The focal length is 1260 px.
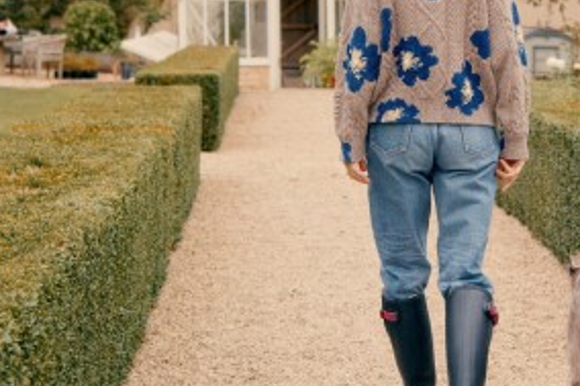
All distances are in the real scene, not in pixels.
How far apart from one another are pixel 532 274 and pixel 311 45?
1866cm

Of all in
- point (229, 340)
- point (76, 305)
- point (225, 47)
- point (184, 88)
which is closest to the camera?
point (76, 305)

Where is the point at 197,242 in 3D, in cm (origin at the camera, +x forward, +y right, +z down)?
(852, -61, 32)

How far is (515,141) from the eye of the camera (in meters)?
3.98

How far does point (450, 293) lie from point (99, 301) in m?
1.25

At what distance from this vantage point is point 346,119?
13.0ft

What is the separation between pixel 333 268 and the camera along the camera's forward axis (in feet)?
25.3

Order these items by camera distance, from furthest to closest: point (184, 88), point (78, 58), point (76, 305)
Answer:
point (78, 58) > point (184, 88) > point (76, 305)

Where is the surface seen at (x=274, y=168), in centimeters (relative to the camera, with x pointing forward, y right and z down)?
(1205, -14, -23)

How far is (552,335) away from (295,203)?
4.31 m

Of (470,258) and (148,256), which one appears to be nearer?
(470,258)

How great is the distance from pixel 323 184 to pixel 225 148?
2.82 m

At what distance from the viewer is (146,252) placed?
605 cm

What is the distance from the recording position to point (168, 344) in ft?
19.8

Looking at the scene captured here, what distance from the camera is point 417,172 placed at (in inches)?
156

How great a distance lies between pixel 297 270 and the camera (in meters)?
7.67

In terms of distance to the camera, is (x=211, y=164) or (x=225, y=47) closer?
(x=211, y=164)

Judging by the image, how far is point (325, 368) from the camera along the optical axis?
5.56m

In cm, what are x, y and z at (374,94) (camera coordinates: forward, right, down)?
(396, 27, -31)

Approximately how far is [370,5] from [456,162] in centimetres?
56

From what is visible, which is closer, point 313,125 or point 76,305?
point 76,305

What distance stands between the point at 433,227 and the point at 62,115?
2619mm

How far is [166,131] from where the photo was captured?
771 centimetres
